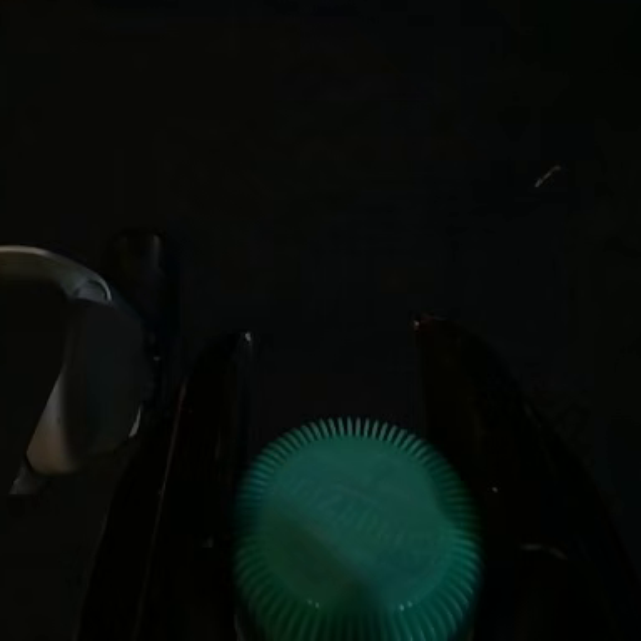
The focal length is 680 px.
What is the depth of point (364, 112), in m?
0.646
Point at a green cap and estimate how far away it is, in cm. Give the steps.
Pixel: (359, 529)
Endpoints: (237, 529), (478, 529)
Size in the image = 478 − 237 = 241 px
Real size ≈ 2.6 cm
Distance from the camera = focal length × real size ÷ size in the image = 680 × 2.6 ÷ 241 = 7.3 cm
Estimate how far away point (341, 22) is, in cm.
66.0
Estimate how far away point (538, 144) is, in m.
0.632
